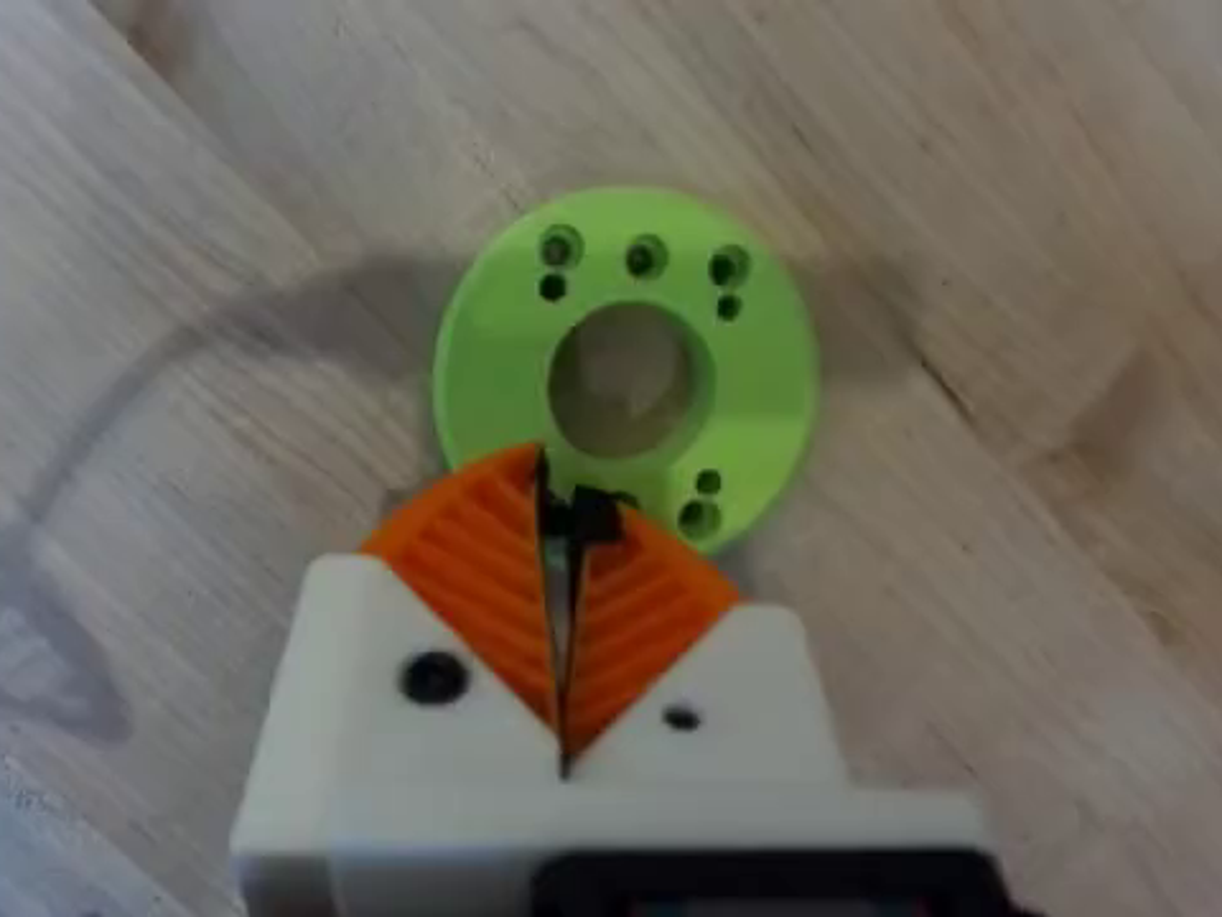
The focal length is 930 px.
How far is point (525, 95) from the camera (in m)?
0.217
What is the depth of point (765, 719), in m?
0.141
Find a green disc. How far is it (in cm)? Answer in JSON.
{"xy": [617, 245], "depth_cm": 20.5}
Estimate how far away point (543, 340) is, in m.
0.216
